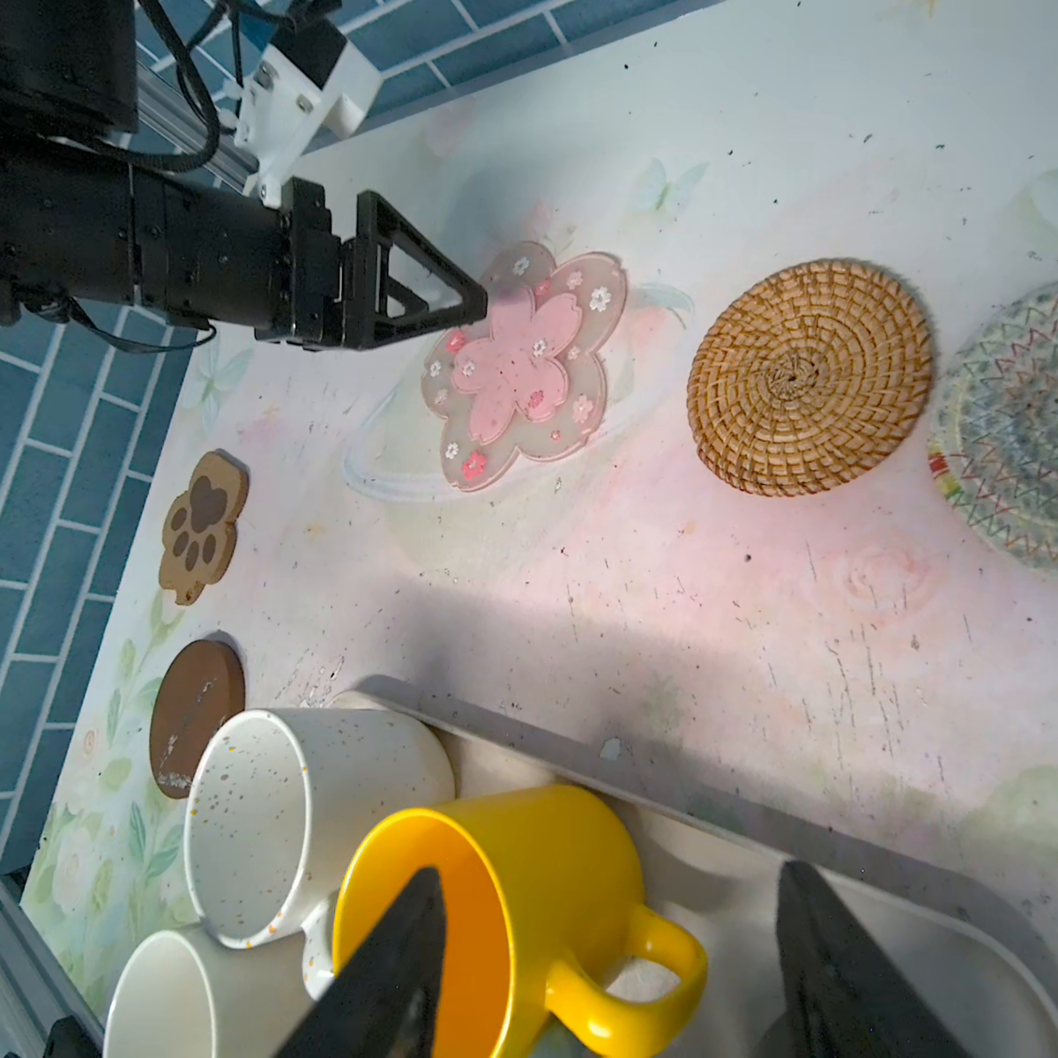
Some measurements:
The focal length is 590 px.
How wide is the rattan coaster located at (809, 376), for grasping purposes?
10.7 centimeters
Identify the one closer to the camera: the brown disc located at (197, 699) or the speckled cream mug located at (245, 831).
the speckled cream mug
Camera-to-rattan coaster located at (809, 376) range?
27.4 centimeters
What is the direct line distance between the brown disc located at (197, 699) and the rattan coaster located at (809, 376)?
47.8 centimeters
